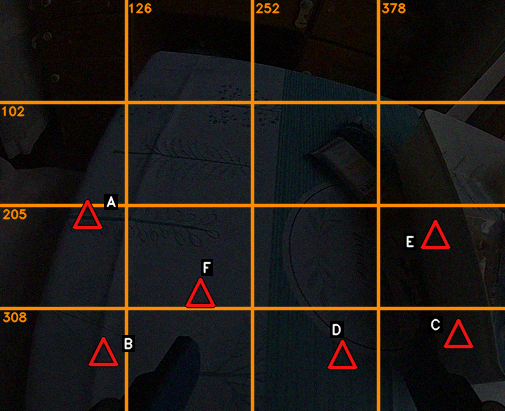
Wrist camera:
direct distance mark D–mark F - 13.9 cm
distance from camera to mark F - 27.4 cm
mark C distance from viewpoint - 24.0 cm
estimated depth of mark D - 26.1 cm
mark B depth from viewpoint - 23.1 cm
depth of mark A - 29.8 cm
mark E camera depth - 30.3 cm
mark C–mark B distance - 31.6 cm
